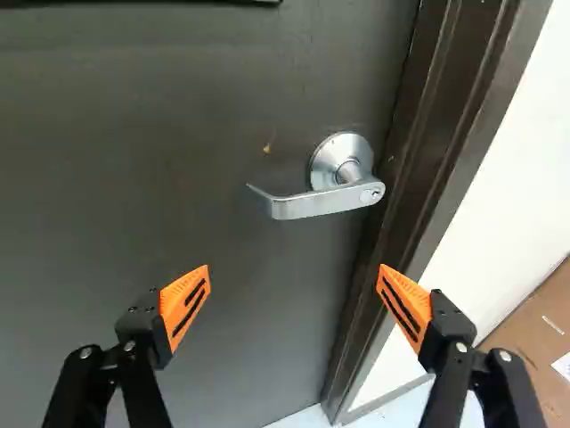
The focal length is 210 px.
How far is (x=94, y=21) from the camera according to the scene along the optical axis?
0.467 ft

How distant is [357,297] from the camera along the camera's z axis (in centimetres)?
41.1

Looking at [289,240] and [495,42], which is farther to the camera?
[289,240]

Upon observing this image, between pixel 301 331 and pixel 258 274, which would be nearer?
pixel 258 274

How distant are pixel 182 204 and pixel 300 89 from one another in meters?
0.173

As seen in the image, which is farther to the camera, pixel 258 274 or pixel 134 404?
pixel 258 274

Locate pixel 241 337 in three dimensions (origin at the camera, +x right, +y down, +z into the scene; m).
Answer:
(-0.100, 0.223, 0.411)

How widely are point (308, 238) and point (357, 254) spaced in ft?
0.376

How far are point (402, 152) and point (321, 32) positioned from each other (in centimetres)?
14.9

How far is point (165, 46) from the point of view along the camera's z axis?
0.162m

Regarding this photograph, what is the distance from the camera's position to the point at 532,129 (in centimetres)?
27.4

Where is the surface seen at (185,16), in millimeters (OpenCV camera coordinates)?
(-81, -156, 156)

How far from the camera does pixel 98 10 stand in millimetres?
140

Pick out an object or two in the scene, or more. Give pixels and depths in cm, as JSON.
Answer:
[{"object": "dark door", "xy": [196, 160], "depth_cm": 21.4}, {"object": "silver lever handle", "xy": [325, 204], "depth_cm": 20.6}]

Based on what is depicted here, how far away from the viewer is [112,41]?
0.151m

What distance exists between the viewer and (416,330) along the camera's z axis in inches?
4.95

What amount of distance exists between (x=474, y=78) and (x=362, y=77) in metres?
0.097

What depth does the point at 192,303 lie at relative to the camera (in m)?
0.150
